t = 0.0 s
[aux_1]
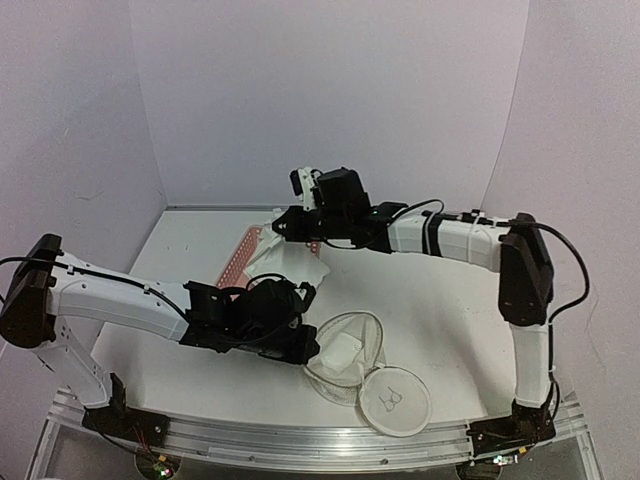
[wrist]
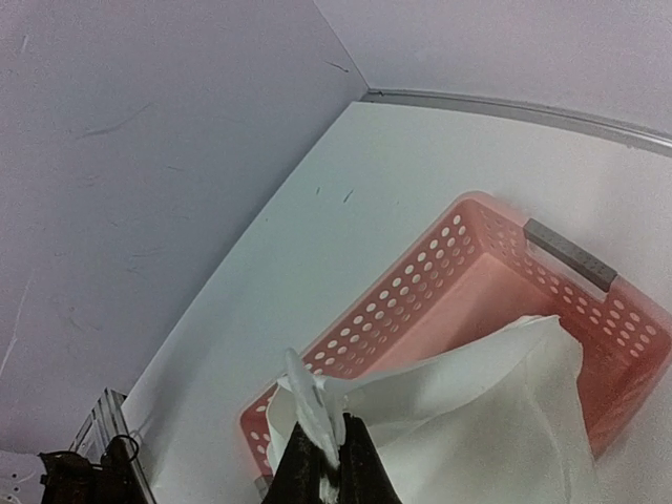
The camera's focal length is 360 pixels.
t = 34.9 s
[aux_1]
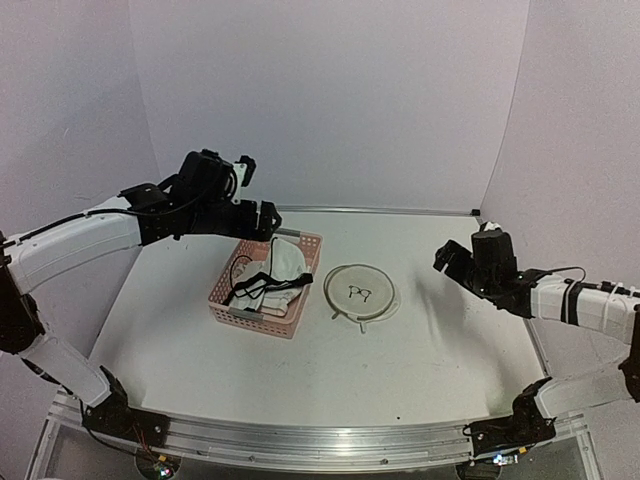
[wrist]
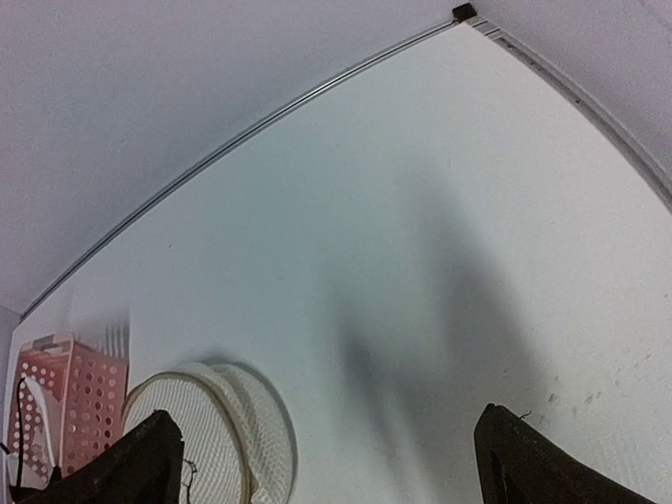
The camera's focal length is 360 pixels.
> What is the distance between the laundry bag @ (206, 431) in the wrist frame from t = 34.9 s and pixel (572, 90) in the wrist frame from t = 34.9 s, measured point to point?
44.1cm
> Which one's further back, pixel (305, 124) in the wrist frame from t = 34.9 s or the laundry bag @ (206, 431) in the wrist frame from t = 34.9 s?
pixel (305, 124) in the wrist frame from t = 34.9 s
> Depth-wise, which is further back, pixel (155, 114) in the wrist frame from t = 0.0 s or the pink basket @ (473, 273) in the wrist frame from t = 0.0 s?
pixel (155, 114) in the wrist frame from t = 0.0 s
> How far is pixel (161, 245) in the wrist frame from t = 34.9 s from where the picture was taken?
43.8cm
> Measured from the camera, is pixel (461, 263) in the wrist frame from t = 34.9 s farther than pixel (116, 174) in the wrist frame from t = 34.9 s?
no
